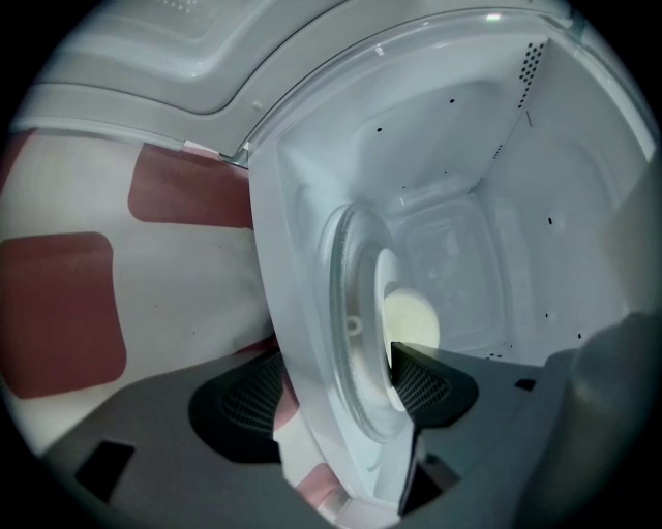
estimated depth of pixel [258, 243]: 81 millimeters
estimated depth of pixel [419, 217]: 255 millimeters
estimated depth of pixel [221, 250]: 85 millimeters
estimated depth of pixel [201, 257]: 74 millimeters
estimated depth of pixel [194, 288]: 67 millimeters
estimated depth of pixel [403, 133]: 101 millimeters
